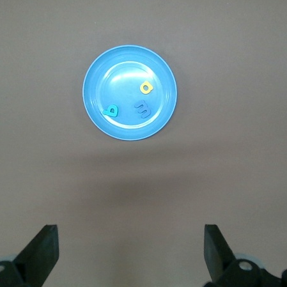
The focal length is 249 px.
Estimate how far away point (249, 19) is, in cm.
52.5
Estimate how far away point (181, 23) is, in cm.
52.3
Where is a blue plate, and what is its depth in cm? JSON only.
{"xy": [120, 76], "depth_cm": 53.2}
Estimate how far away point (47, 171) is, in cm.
56.6
